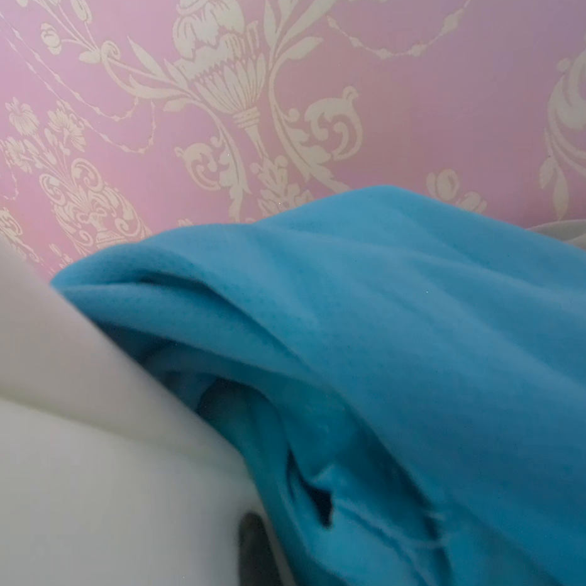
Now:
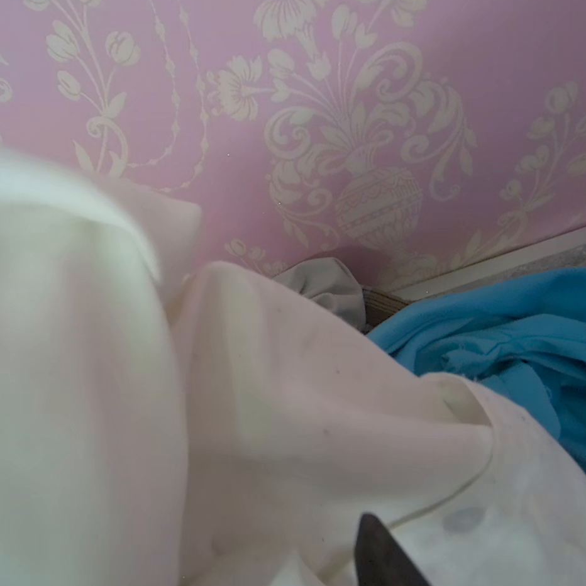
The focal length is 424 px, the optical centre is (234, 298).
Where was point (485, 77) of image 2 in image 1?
out of view
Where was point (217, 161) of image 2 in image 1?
[489, 13]
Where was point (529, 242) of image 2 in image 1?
out of view
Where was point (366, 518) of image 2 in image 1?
moved
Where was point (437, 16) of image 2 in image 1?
out of view
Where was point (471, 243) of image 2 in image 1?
out of view
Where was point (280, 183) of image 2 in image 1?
[578, 84]
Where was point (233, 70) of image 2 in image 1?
out of view
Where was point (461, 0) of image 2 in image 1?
out of view
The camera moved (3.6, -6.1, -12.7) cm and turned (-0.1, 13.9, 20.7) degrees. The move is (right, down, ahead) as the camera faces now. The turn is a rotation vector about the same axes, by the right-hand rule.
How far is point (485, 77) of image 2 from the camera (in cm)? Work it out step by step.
In image 1: out of view, so can't triangulate
Depth by eye ≈ 31.6 cm
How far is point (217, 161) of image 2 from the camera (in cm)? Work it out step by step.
In image 1: (489, 13)
Lens distortion: small, but non-square pixels can throw off triangulation
Depth by eye ≈ 37.5 cm
